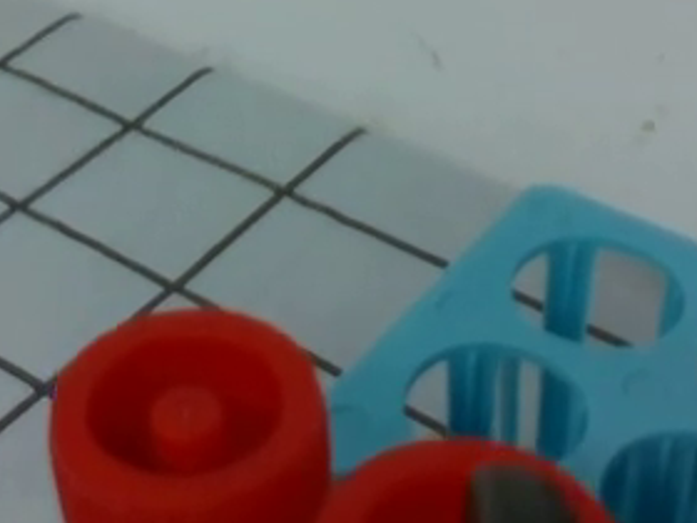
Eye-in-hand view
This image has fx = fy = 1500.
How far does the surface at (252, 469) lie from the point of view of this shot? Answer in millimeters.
152 mm
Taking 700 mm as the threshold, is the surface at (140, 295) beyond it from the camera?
no
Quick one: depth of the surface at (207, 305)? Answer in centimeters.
31.1 cm
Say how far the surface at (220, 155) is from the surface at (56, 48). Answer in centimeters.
6.4 cm
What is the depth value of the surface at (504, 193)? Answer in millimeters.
337 mm
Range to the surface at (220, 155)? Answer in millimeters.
348 mm
